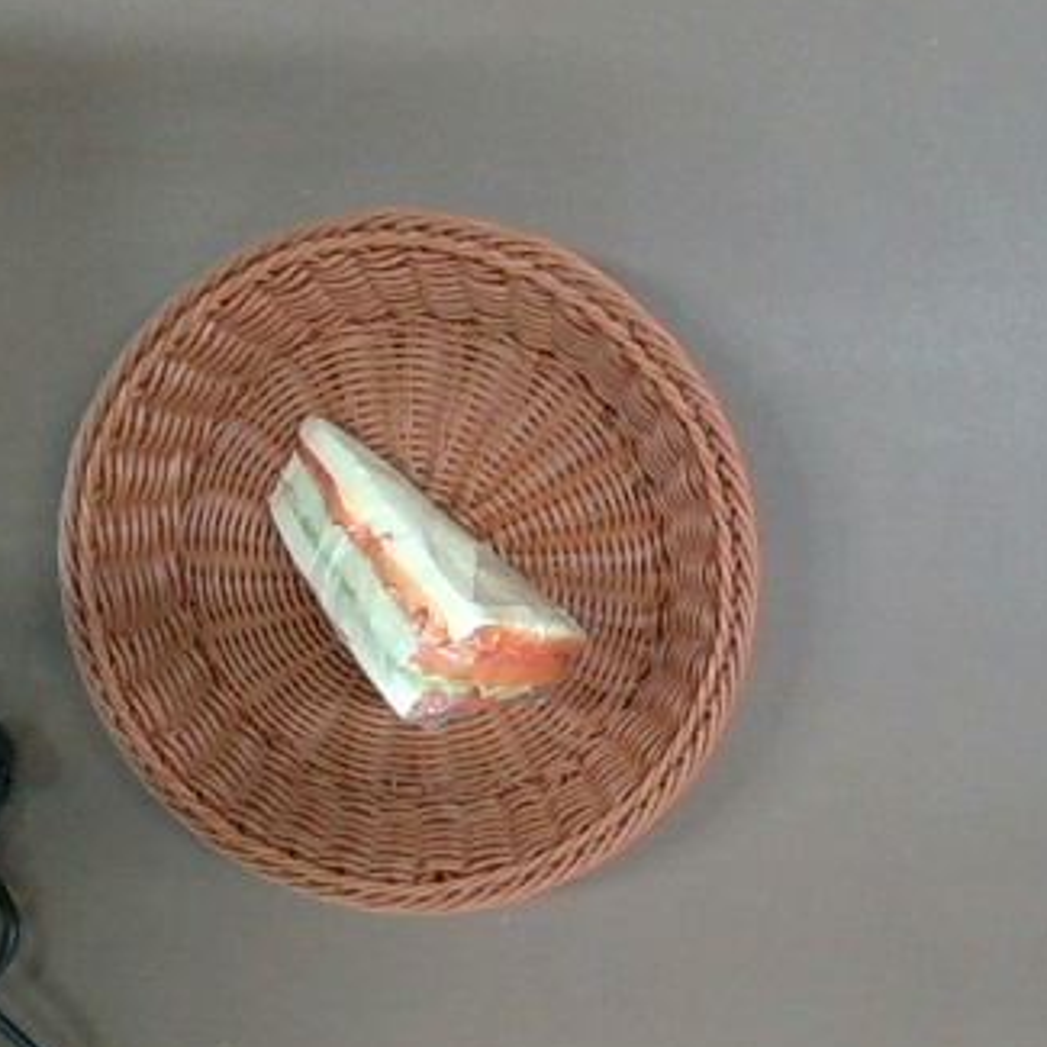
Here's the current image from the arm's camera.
> Does a 20 cm opening suffice to grasp the basket at (185, 391) across its width?
no
> Locate a sandwich with one point.
(417, 578)
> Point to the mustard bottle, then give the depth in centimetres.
not found
